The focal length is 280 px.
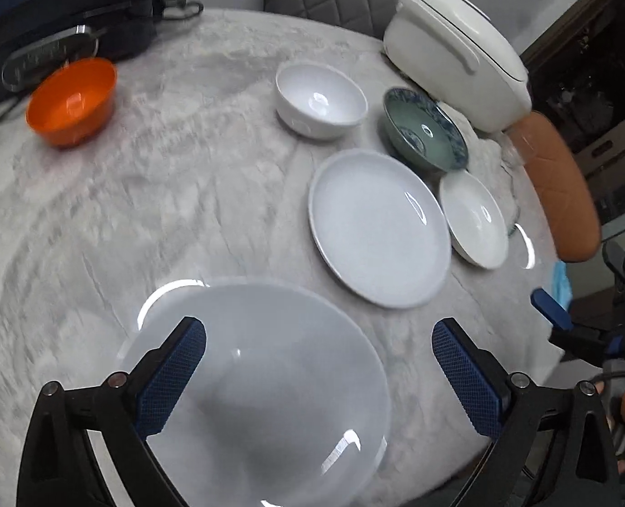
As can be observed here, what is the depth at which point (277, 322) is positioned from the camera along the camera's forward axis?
217 millimetres

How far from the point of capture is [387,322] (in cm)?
25.7

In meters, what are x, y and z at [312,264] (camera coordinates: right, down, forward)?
(0.000, 0.009, 0.249)

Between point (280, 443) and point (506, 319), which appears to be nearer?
point (280, 443)

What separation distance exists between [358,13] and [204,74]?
1.921 ft

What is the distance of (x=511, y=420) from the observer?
0.047m

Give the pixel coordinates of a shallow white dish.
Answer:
[474, 218]

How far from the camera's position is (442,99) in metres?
0.411

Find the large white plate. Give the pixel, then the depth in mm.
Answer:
(255, 404), 193 mm

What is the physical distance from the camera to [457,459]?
0.755 ft

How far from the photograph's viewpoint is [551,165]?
54.5cm

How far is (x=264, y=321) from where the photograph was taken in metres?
0.215

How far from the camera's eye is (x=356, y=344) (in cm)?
21.6

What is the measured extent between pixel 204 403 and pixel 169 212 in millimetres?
158

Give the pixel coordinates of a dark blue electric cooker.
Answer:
(65,10)

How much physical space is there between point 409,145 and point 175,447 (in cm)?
37.1

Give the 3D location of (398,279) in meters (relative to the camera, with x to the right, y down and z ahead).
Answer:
(0.087, 0.028, 0.276)

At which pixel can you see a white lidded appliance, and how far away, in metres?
[456,50], 0.307 metres

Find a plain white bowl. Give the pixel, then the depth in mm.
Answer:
[321, 98], 311 mm

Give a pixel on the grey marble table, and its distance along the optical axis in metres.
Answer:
(169, 222), 0.214 metres

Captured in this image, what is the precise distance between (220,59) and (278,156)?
186 mm

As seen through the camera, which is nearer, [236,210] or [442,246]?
[236,210]
